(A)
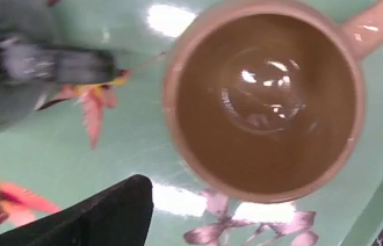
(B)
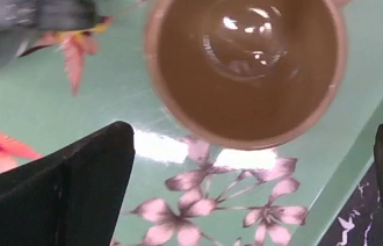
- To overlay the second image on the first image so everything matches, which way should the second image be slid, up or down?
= down
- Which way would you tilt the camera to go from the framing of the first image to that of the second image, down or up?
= down
